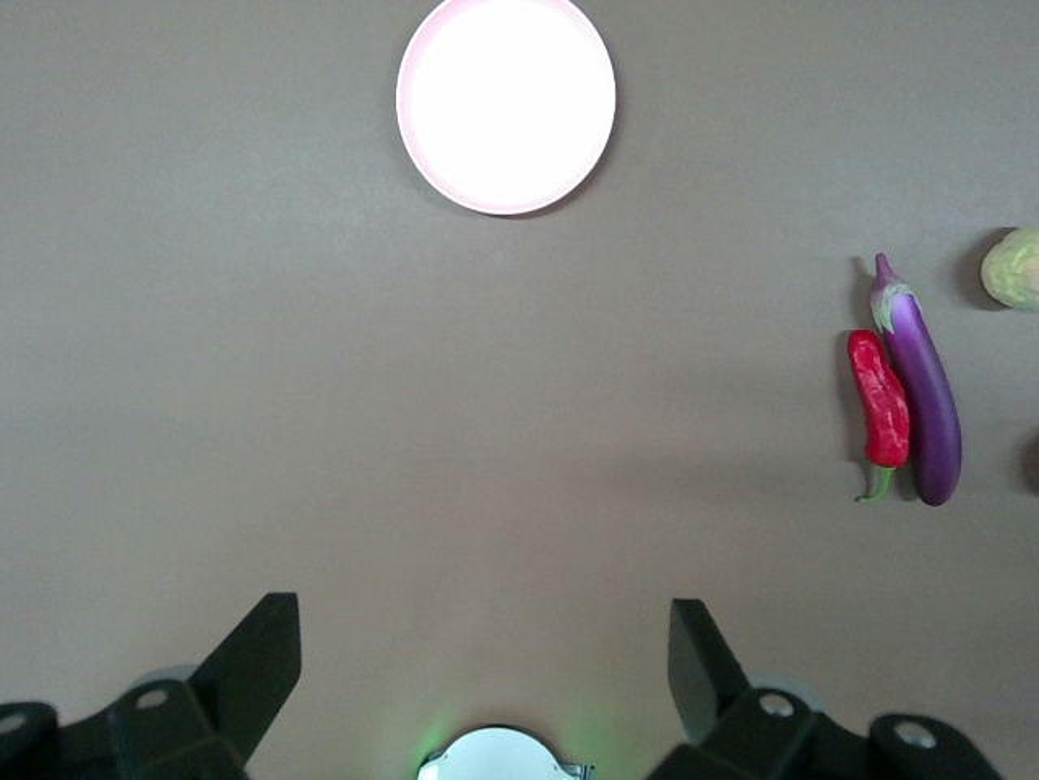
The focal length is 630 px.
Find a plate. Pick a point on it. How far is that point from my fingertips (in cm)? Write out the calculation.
Where the fingertips would meet: pixel (485, 635), depth ≈ 16.4 cm
Plate: pixel (507, 88), depth ≈ 57.7 cm
Ahead = object depth - fingertip depth = 57.7 - 16.4 = 41.3 cm
Right of the fingertips ≈ -0.6 cm
Down from the fingertips ≈ -34.6 cm
Total distance = sqrt(ahead^2 + right^2 + down^2) = sqrt(41.3^2 + (-0.6)^2 + (-34.6)^2) = 53.9 cm
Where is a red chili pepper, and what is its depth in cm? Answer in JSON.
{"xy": [882, 394], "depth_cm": 58.2}
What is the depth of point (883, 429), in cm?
58.9
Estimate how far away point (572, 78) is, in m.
0.567
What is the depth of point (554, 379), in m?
0.635
